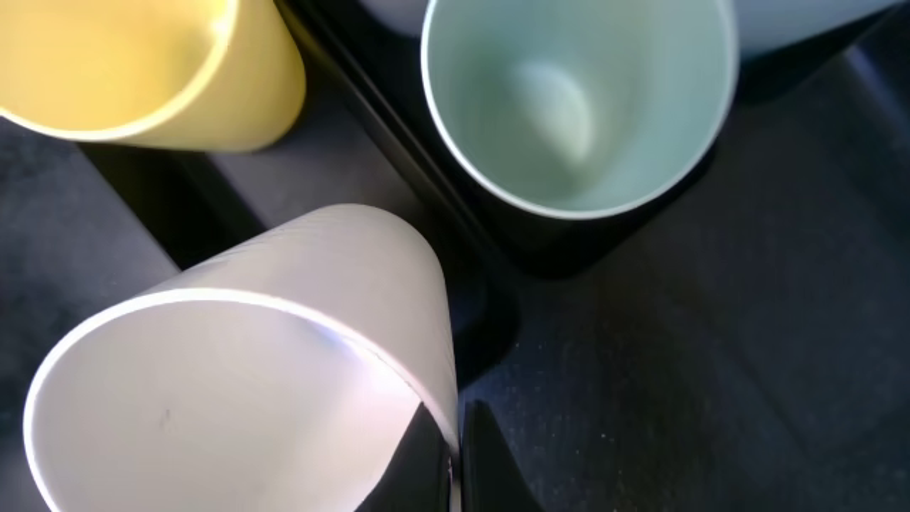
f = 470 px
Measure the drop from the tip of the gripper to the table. 10.5 centimetres
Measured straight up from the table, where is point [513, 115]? 1.6 centimetres
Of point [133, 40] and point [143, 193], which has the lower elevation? point [143, 193]
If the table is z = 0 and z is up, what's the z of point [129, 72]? 3.0 centimetres
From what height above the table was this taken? 20.1 centimetres
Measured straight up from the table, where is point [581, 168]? 2.0 centimetres
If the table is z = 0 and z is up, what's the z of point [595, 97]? 2.6 centimetres
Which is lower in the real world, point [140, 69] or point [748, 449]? point [748, 449]
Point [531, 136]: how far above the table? 1.6 centimetres
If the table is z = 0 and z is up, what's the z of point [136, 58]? 2.5 centimetres
